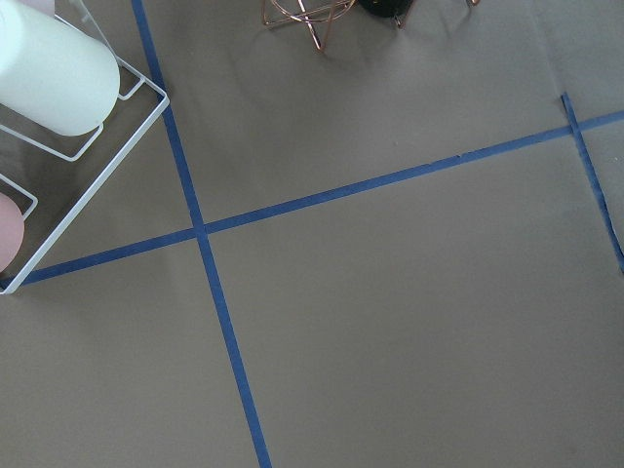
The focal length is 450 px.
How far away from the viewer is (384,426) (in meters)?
0.424

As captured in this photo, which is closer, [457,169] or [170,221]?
[170,221]

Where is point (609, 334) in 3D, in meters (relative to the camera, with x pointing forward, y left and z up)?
(0.459, -0.302, -0.100)

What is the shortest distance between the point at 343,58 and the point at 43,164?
30.3cm

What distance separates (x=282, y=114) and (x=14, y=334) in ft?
1.030

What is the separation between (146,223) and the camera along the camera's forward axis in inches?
16.50

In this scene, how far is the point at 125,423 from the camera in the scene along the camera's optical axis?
39.8 centimetres

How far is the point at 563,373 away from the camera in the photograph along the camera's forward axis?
0.449m

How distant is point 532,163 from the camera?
1.541 ft

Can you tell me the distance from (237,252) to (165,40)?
0.218m

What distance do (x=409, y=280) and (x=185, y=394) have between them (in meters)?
0.233

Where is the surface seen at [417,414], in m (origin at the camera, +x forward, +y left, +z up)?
(0.428, -0.099, -0.168)

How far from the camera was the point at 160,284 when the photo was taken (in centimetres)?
41.5

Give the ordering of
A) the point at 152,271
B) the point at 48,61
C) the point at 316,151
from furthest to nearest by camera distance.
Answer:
the point at 316,151 → the point at 152,271 → the point at 48,61

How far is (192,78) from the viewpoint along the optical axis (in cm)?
43.9

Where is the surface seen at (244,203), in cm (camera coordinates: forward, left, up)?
(43.2, 6.5, 3.2)

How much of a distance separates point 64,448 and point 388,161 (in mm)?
393

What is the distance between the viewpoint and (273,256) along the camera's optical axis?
0.429m

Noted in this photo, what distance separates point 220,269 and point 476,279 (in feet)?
0.817

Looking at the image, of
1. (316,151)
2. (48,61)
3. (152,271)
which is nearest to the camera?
(48,61)

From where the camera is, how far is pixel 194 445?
403mm

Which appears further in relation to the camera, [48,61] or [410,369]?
[410,369]

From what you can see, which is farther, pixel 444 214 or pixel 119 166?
pixel 444 214
